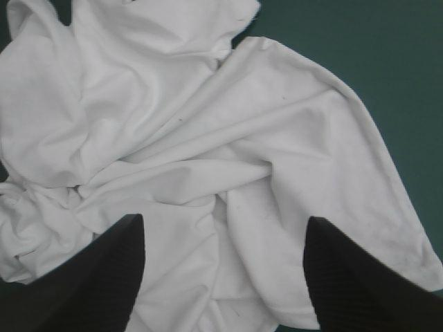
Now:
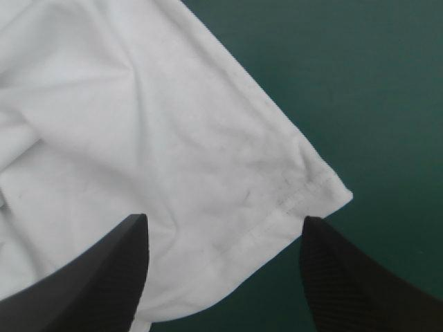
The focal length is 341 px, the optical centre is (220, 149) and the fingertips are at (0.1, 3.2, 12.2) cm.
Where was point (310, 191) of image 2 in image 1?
[421, 272]
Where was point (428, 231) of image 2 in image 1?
out of view
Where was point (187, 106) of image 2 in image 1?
[355, 189]
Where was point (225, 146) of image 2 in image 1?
[372, 224]
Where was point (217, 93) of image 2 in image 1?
[377, 188]
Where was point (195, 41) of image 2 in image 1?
[376, 154]
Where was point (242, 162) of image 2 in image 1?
[379, 238]
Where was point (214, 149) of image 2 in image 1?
[364, 222]
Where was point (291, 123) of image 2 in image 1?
[420, 224]
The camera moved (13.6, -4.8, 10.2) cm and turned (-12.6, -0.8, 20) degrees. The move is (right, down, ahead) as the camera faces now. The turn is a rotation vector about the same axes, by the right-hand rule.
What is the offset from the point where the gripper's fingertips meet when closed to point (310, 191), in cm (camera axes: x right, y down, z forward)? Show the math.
Match in image 1: (421, 272)
Lens distortion: small
Corrected for the turn = (421, 272) rotated by (12.6, 0.8, -20) degrees = (438, 121)
Disparity in x = 438 - 310 = 128 px
Pixels from centre = 438 - 220 = 218 px
Depth = (focal length * move right - pixels from centre * move ahead) / disparity = (341 * 13.6 - 218 * 10.2) / 128 = (4637.6 - 2223.6) / 128 = 2414 / 128 = 18.9 cm
Right of the camera = (x - centre x) * depth / focal length = (310 - 220) * 18.9 / 341 = 5.0 cm
Down from the camera = (y - centre y) * depth / focal length = (191 - 149) * 18.9 / 341 = 2.3 cm
Offset = (right, down, depth) - fingertips = (5.0, 2.3, 18.9) - (0.1, 3.2, 12.2) = (4.9, -0.9, 6.7) cm
Between the fingers? no
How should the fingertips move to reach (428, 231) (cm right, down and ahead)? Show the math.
Match in image 1: out of view, so can't triangulate
Depth ~ 19.6 cm
Right of the camera ~ 11.8 cm
Down from the camera ~ 4.6 cm
Offset = (right, down, depth) - fingertips = (11.8, 4.6, 19.6) - (0.1, 3.2, 12.2) = (11.7, 1.4, 7.4) cm
Between the fingers? no
